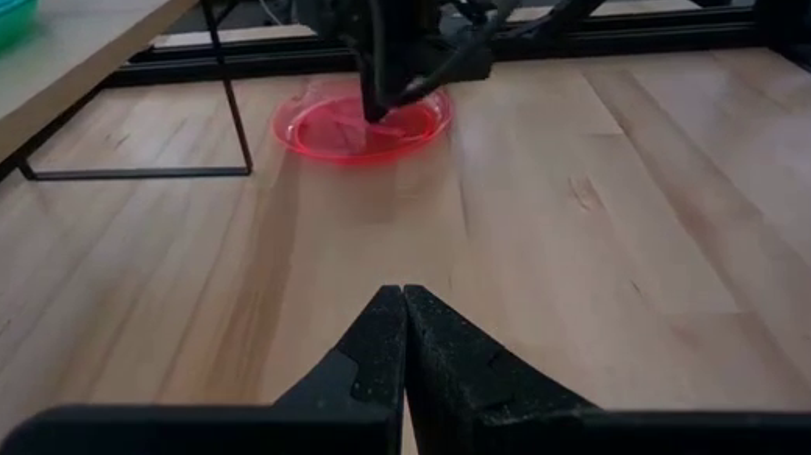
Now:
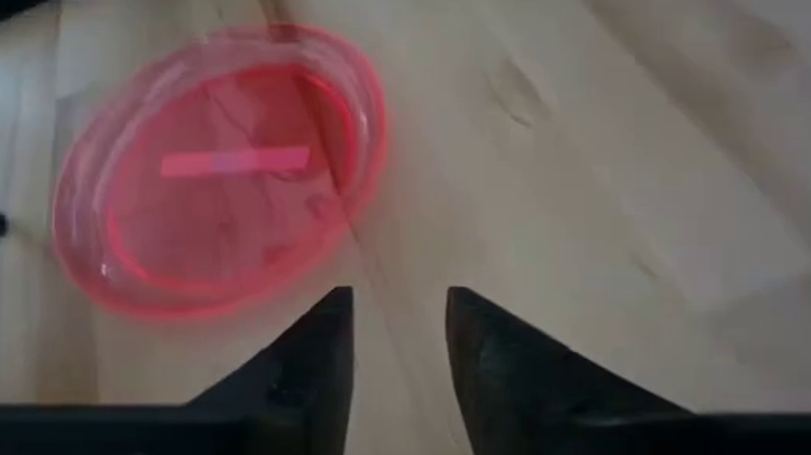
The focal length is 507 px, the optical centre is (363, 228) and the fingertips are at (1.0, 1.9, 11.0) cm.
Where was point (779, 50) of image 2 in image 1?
[757, 217]
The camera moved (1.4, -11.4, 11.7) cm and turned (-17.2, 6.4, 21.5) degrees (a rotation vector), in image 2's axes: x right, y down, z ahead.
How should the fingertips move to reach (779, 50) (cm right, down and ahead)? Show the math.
Match in image 1: (757, 217)
Lens distortion: small
Corrected for the turn = (757, 217) rotated by (17.2, -6.4, -21.5) degrees = (646, -71)
Shift in x = 646 - 779 = -133 px
Pixels from centre = 646 - 363 = 283 px
Depth = (focal length × move right - pixels from centre × move ahead) / shift = (507 × 1.4 - 283 × 11.7) / (-133) = (709.8 - 3311.1) / (-133) = -2601.3 / (-133) = 19.6 cm
Right of the camera ≈ 16.3 cm
Down from the camera ≈ -6.9 cm
From the fingertips = (right, down, depth) - fingertips = (16.3, -6.9, 19.6) - (1.0, 1.9, 11.0) = (15.3, -8.8, 8.6) cm
Between the fingers? no
